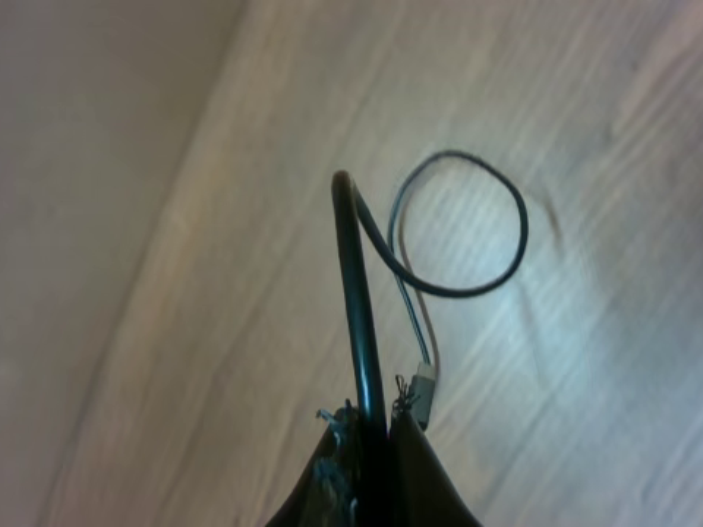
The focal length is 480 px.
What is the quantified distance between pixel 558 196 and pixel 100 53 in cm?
39.9

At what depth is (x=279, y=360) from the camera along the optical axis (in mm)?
496

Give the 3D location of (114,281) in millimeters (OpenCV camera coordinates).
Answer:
(-271, 21, 567)

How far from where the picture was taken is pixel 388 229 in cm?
43.4

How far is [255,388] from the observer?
51.1 centimetres

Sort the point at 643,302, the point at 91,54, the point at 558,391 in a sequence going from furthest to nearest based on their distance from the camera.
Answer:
the point at 91,54, the point at 558,391, the point at 643,302

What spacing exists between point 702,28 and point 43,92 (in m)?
0.51

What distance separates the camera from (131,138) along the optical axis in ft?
1.58

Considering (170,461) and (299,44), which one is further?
(170,461)

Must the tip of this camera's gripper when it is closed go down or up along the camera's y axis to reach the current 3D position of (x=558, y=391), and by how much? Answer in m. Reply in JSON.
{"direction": "down", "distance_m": 0.070}

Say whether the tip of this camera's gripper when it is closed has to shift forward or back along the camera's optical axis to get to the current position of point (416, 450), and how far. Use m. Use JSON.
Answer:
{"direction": "back", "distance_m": 0.022}

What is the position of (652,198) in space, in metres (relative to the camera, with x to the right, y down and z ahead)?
(0.225, -0.049, 0.337)

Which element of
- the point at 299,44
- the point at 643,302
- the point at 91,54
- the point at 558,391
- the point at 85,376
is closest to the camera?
the point at 643,302

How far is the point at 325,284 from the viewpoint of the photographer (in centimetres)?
46.6

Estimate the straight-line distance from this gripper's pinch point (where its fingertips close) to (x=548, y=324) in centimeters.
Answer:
31.9

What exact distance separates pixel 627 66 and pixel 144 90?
1.388ft

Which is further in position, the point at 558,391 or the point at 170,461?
the point at 170,461

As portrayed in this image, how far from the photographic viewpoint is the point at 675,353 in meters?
0.33

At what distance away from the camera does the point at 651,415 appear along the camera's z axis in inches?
13.53

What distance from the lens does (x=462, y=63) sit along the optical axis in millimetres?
397

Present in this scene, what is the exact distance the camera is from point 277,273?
0.49 metres

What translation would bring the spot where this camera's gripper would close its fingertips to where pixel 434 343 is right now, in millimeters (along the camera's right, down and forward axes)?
(67, 37, 325)

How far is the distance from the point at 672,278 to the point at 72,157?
0.51 meters

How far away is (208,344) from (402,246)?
9.95 inches

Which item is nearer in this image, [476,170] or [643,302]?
[643,302]

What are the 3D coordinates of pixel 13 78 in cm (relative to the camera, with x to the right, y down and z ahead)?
(-25.5, -14.1, 37.7)

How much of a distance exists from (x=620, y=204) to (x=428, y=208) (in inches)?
6.04
